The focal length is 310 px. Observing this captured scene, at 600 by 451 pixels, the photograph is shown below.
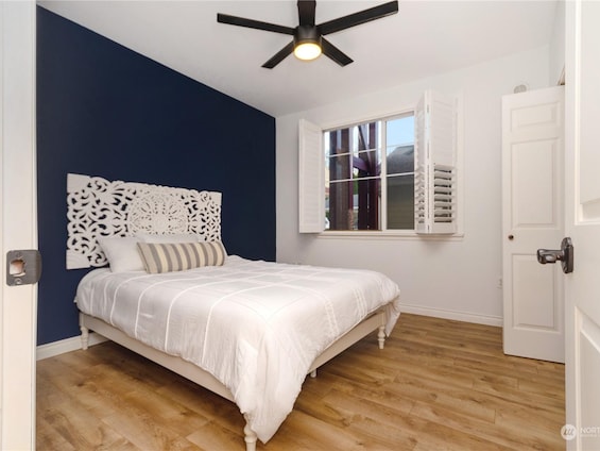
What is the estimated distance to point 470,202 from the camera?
3313 mm

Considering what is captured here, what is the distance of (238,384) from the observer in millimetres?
1342

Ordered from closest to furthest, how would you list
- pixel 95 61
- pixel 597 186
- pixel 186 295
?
pixel 597 186 < pixel 186 295 < pixel 95 61

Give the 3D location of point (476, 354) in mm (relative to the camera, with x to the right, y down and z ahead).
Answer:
(1411, 1032, 2463)

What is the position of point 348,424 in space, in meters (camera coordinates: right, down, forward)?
(0.25, 1.02, 1.58)

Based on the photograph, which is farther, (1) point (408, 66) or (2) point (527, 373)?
(1) point (408, 66)

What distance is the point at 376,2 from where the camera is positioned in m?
2.37

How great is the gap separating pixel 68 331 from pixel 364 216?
3.41m

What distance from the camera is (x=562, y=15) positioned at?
2.25 m

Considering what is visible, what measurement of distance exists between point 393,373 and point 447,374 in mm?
367

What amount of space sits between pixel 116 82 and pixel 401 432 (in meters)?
3.55

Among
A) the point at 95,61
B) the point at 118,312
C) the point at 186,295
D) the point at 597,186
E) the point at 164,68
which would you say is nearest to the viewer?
the point at 597,186

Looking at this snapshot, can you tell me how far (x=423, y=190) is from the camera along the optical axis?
3.21 metres

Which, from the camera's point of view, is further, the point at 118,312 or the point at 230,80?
the point at 230,80

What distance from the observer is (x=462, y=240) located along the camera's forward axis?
3354mm

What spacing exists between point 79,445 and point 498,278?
11.7ft

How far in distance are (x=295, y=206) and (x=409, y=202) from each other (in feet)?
5.56

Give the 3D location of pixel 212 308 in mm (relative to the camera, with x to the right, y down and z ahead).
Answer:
(-447, 428, 1579)

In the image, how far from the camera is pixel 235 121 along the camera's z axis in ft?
13.7

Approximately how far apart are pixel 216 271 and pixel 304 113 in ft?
9.60

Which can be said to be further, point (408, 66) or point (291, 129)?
point (291, 129)

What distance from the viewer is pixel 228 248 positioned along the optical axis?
4.09 meters

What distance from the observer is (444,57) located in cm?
315
